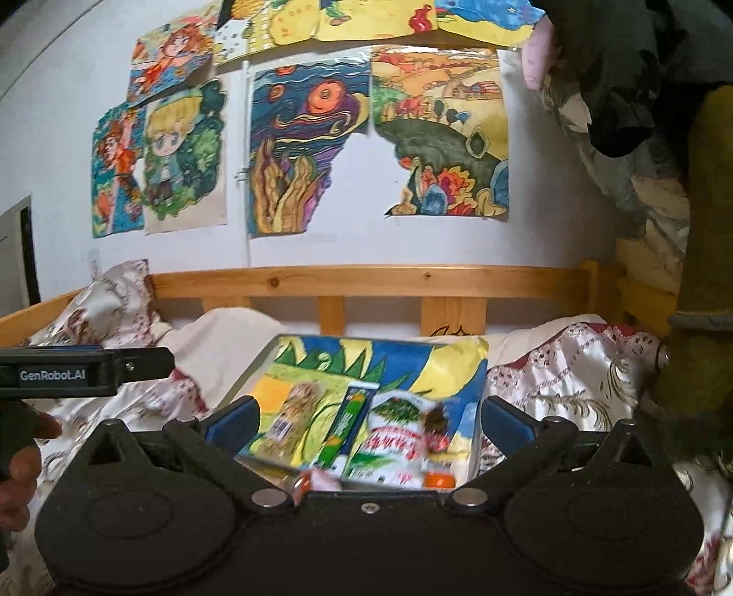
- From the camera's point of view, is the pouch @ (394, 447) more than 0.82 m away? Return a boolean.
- False
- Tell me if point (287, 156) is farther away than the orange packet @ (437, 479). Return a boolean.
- True
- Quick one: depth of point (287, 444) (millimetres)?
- 389 mm or so.
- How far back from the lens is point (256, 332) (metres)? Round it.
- Roughly 0.60 m.
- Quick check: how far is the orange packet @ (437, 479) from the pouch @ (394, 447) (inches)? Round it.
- 3 in
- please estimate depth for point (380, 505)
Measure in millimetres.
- Around 55 mm.
